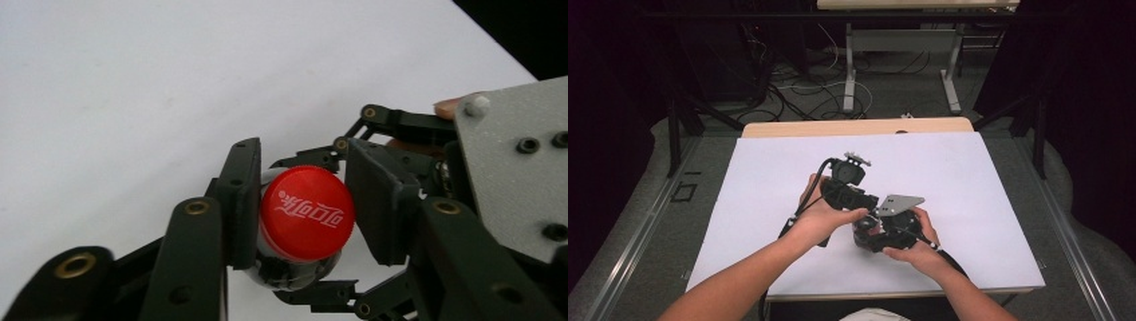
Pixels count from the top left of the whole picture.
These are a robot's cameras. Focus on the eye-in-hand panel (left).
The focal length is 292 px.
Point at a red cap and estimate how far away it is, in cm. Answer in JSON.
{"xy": [307, 213], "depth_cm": 9.3}
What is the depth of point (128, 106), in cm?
28.1
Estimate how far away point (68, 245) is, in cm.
23.9
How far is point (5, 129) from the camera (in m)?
0.257
